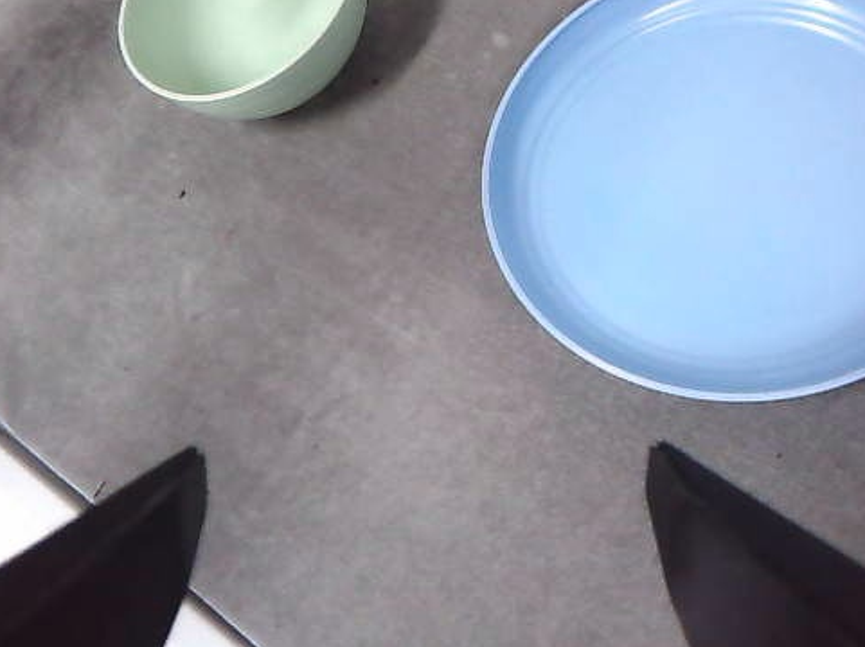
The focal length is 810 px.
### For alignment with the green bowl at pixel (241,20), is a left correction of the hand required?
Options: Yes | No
Yes

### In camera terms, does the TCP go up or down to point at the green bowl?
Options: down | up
up

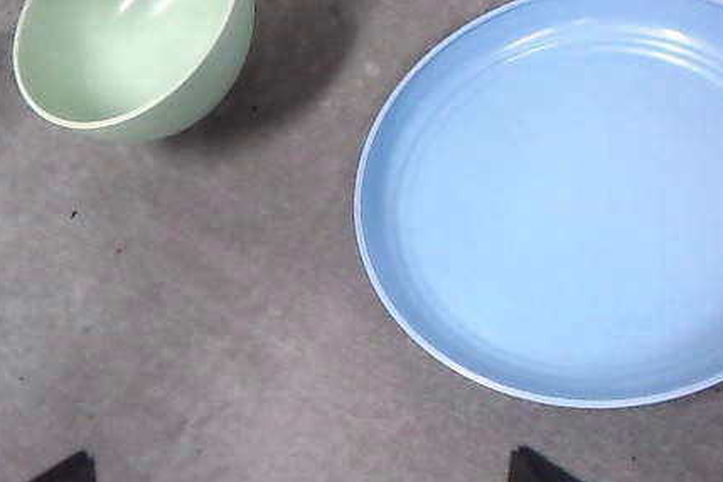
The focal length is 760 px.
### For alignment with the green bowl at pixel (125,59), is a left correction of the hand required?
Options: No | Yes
Yes

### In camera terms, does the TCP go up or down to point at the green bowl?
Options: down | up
up

